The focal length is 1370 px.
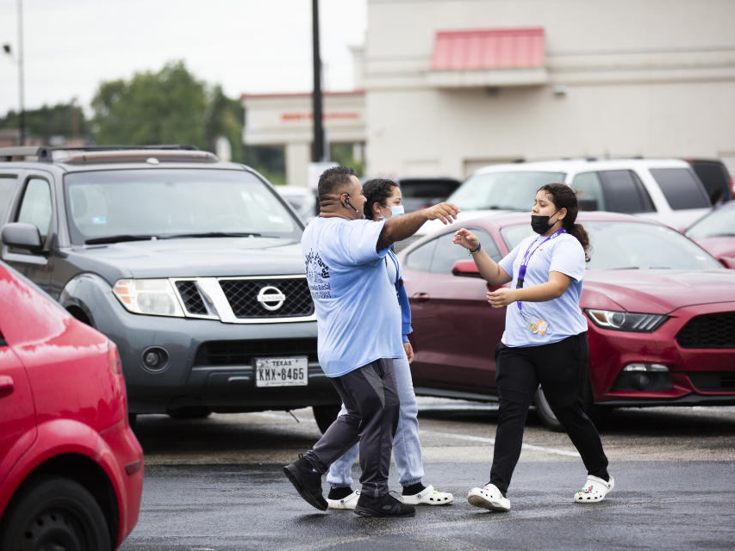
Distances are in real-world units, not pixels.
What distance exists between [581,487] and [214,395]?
7.72ft

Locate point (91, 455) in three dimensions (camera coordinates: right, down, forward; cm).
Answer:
(-98, 64, 490)

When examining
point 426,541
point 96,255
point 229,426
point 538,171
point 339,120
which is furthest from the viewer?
point 339,120

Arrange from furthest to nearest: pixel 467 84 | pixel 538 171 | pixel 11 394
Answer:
pixel 467 84
pixel 538 171
pixel 11 394

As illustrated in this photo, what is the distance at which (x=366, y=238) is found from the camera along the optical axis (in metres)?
6.46

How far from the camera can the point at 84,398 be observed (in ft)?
16.2

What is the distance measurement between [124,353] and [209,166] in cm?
250

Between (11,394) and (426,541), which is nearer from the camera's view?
(11,394)

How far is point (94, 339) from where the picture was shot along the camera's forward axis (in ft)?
17.0

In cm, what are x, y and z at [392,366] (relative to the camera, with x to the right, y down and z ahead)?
(13, 46, 688)

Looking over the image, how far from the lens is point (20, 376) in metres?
4.70

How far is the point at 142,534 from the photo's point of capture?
6.36 meters

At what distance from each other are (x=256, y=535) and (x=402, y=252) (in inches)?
214

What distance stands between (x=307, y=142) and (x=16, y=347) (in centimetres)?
4796

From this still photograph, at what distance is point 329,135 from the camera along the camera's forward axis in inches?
2108

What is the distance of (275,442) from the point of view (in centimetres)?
942

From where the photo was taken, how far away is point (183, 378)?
27.2 ft

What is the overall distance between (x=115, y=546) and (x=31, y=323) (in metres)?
0.90

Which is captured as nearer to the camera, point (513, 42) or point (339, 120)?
point (513, 42)

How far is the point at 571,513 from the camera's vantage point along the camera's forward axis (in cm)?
669

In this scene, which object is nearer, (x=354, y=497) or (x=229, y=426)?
(x=354, y=497)

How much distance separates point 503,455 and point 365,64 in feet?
113

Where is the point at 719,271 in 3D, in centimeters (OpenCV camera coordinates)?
(260, -3, 1006)
